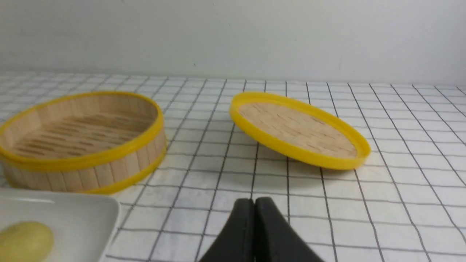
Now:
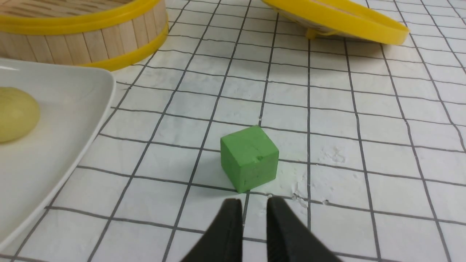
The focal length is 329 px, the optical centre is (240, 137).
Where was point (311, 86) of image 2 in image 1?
[290, 195]
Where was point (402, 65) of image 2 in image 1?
[367, 169]
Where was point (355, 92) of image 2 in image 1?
[328, 198]
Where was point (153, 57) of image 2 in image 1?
[152, 176]
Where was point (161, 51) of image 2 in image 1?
[160, 169]
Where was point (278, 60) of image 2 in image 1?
[261, 171]
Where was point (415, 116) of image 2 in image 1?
[380, 219]
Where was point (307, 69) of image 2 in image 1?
[286, 178]
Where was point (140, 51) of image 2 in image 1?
[142, 172]
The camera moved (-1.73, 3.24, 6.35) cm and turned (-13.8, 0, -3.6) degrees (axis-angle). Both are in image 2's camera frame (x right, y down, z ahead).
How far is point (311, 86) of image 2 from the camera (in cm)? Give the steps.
Same point in image 1: (290, 195)
Lens distortion: small
Corrected for the turn = (290, 195) rotated by (13.8, 0, 3.6) degrees = (288, 118)
Shift in y = 118 - 86 = 32 px
Pixels from centre = 118 - 137 = -19 px
Depth = (focal length * move down - pixels from centre * move ahead) / shift = (329 * 3.24 - (-19) * 6.35) / 32 = (1065.96 - (-120.65)) / 32 = 1186.61 / 32 = 37.1 cm
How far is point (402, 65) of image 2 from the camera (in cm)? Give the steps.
Same point in image 1: (367, 169)
Lens distortion: small
Corrected for the turn = (367, 169) rotated by (13.8, 0, 3.6) degrees = (368, 97)
Shift in x = 368 - 402 = -34 px
Pixels from centre = 368 - 240 = 128 px
Depth = (focal length * move right - pixels from centre * move ahead) / shift = (329 * (-1.73) - 128 * 6.35) / (-34) = (-569.17 - 812.8) / (-34) = -1381.97 / (-34) = 40.6 cm
